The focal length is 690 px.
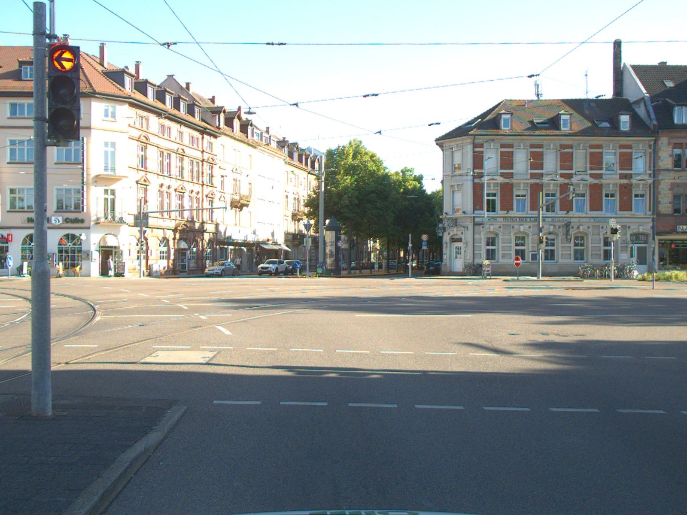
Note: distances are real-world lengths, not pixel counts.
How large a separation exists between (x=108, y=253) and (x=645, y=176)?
4781 centimetres

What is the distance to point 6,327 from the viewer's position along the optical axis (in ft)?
44.9

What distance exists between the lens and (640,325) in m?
15.2

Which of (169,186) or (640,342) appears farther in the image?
(169,186)

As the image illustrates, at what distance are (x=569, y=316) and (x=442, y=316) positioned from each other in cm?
318

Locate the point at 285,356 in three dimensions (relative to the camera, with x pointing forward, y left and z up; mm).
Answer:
(9919, 834, -1353)

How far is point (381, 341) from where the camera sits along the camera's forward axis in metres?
11.9

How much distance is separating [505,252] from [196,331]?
158 ft

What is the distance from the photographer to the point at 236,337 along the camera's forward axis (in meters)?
11.9

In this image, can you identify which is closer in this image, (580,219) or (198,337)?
(198,337)

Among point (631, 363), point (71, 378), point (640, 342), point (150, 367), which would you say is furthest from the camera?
point (640, 342)

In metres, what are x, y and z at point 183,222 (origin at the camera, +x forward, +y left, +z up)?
(67.81, 15.78, 3.33)

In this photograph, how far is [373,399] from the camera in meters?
7.33

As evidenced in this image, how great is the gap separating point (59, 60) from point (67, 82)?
201 millimetres

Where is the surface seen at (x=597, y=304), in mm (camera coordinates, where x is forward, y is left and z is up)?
(21090, -7634, -1342)

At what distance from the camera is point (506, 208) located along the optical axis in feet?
191

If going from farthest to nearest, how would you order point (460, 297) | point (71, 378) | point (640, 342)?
point (460, 297), point (640, 342), point (71, 378)

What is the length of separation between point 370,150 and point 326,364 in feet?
203

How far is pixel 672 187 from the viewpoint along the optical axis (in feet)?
193

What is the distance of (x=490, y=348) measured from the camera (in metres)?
11.5

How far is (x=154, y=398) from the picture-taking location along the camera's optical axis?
23.0ft

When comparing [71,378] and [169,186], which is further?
[169,186]

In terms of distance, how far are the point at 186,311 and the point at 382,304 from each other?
590 centimetres
